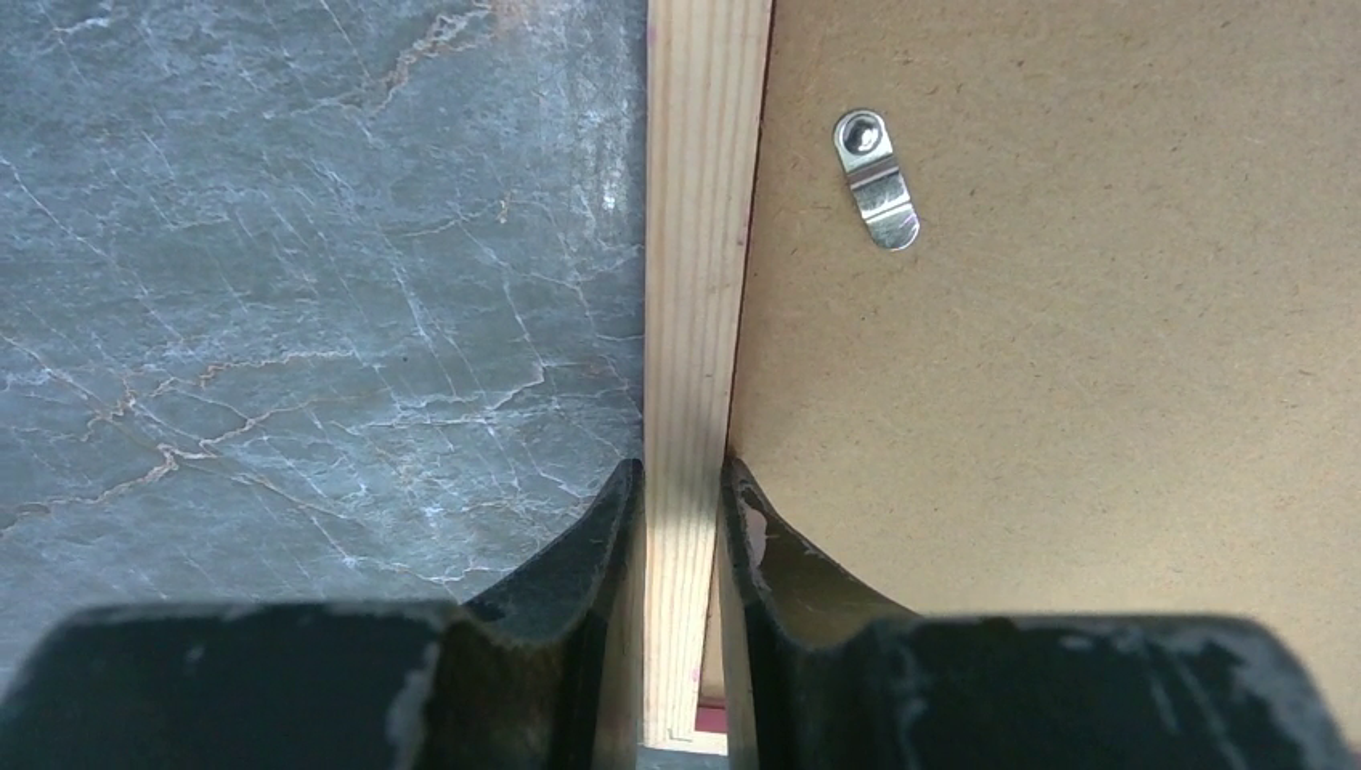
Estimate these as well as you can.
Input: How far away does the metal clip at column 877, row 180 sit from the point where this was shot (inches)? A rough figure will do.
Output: 5 inches
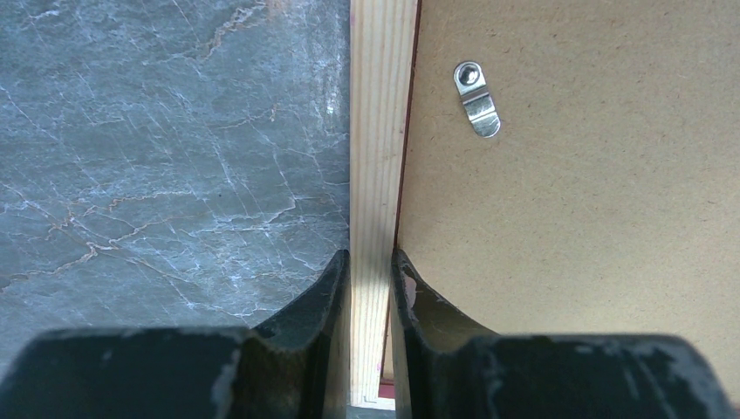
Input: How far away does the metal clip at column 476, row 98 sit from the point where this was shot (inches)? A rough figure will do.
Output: 5 inches
